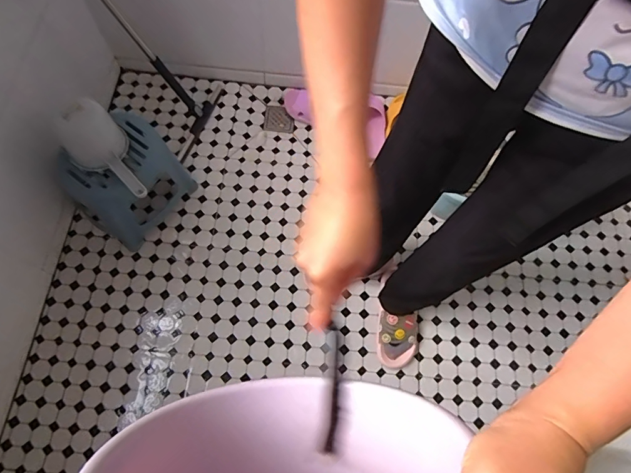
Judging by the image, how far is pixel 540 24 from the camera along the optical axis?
33.9 cm

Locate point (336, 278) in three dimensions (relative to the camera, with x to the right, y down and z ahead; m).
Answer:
(0.017, 0.035, 0.346)

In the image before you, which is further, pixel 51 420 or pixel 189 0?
pixel 189 0

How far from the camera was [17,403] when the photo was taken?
98.6cm

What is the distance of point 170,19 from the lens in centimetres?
122.1

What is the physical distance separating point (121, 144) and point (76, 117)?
0.396ft

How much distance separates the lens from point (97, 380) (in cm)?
46.2

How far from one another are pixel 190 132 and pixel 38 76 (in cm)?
42.1

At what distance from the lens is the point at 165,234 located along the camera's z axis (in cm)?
116.5

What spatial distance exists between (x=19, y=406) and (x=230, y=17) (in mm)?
1236

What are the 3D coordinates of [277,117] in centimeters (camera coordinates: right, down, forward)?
(-13.3, -40.4, 137.6)

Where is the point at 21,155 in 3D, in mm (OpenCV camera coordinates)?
(-689, -190, 920)

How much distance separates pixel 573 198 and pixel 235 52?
3.813 feet

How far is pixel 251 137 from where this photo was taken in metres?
1.333

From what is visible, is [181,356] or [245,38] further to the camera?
[245,38]

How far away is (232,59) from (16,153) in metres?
0.716

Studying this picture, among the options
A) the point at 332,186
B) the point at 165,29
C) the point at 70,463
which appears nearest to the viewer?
the point at 332,186

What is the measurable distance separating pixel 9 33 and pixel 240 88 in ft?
2.173

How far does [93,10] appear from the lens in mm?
1166

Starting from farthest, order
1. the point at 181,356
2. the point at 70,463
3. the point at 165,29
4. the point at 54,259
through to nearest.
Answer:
the point at 165,29, the point at 54,259, the point at 70,463, the point at 181,356

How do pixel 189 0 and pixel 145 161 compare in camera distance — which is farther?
pixel 189 0

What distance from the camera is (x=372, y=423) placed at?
385 millimetres

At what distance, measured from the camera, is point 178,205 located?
116.2 centimetres
